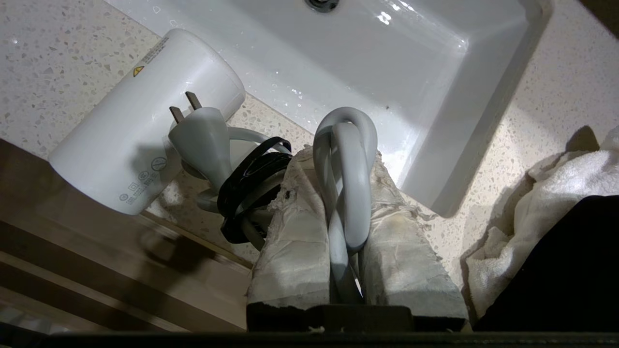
**The surface at (406, 36) vs the surface at (130, 305): is the first one farther from the camera? Answer yes or no.**
No.

**Work out how far the surface at (150, 239) is from the surface at (79, 276). In m, please.**
0.16 m.

**The surface at (545, 85): less than 0.7 m from camera? Answer yes or no.**
Yes.

**Between the surface at (79, 276) and the surface at (459, 127), which is further from where the shot was taken?**
The surface at (79, 276).

**From the camera's point of view, which is nearer: the surface at (395, 15) or the surface at (150, 239)?**
The surface at (395, 15).

**how far between the surface at (130, 305) and the surface at (459, 127)
In m, please.**
0.77 m.

**Please compute the straight-line distance between the surface at (395, 15) and the surface at (545, 85). In m, please.**
0.24 m.

